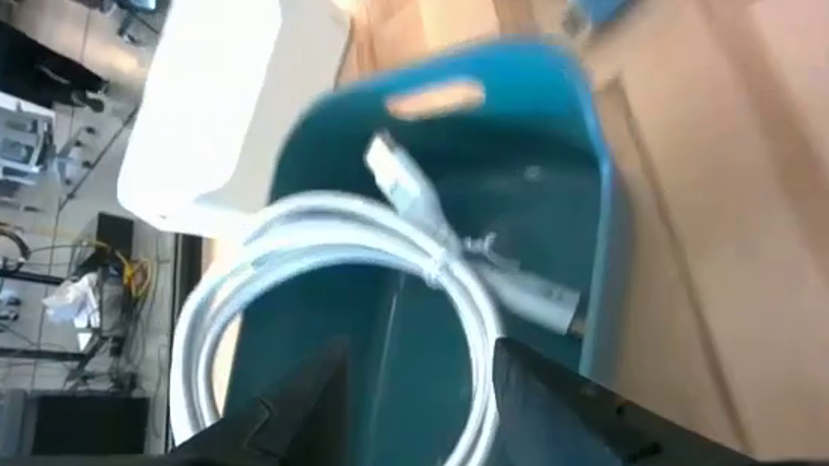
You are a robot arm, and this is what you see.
**Question:** Which side of the fingers is the white coil at (346,239) on, and how far over in cm? Roughly is fine. Tell me briefly.
**Answer:** About 2 cm to the left, I think.

**Question:** What 3D move, in the hand's own frame, puts the fingertips on the bin at (540,148) in cm? Roughly is fine. Answer in a sentence.
**Answer:** The bin at (540,148) is 6 cm to the right, 4 cm up and 11 cm forward.

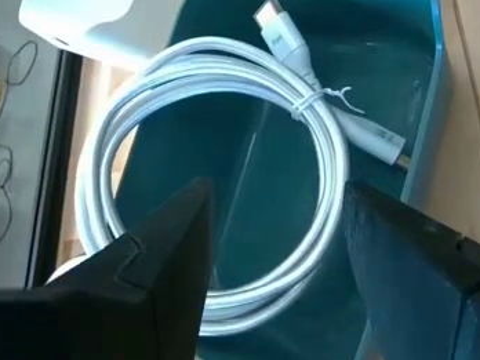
**Question:** Which side of the fingers is the teal bin at (399,32) on, and how far over in cm? Roughly is fine. Tell me briefly.
**Answer:** About 8 cm to the right, I think.

